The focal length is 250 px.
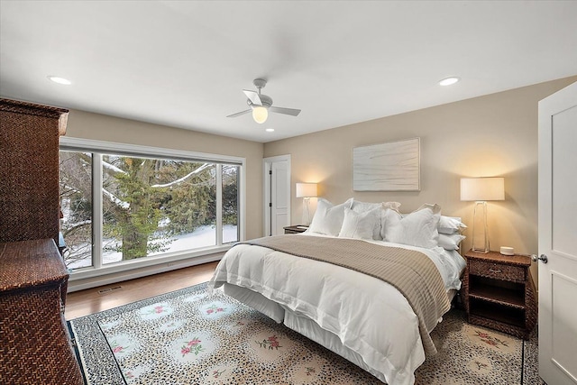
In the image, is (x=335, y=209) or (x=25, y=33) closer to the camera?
(x=25, y=33)

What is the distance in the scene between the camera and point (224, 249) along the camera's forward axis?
5.12 metres

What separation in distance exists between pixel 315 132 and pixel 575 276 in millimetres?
3834

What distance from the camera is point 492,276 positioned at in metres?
2.50

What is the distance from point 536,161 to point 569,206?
1.38 meters

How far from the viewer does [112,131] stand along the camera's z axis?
3.69 meters

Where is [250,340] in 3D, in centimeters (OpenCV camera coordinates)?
(-35, 134, 230)

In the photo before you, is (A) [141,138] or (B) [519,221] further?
(A) [141,138]

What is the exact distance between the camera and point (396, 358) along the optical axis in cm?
147

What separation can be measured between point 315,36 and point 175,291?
340 centimetres

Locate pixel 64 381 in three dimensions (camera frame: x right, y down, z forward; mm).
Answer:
(-569, 481, 647)

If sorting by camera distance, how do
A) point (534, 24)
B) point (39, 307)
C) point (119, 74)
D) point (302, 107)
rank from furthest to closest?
1. point (302, 107)
2. point (119, 74)
3. point (534, 24)
4. point (39, 307)

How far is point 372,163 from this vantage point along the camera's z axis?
392 centimetres

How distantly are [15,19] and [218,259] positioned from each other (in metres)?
4.20

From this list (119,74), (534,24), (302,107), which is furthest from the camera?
(302,107)

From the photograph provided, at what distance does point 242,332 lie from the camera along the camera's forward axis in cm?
244

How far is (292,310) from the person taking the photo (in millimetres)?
2178

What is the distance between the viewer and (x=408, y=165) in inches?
139

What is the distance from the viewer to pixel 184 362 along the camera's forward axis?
2018 millimetres

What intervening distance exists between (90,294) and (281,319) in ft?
8.87

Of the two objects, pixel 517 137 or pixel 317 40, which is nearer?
pixel 317 40

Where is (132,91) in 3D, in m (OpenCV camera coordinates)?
(-1.71, -1.11, 2.80)

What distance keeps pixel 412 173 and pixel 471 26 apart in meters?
2.02
